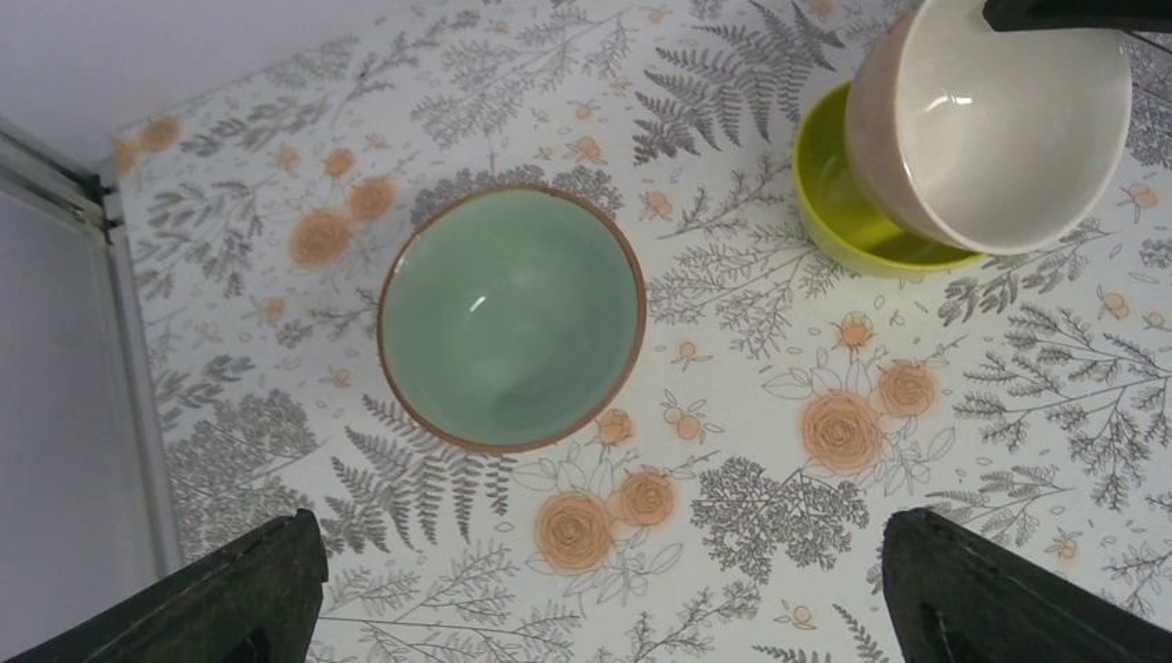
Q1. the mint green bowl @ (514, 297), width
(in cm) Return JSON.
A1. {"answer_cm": 11.9}

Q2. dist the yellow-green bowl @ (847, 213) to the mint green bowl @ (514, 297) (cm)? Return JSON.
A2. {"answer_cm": 19.1}

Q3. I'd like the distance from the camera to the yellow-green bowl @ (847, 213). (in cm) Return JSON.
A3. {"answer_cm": 33.3}

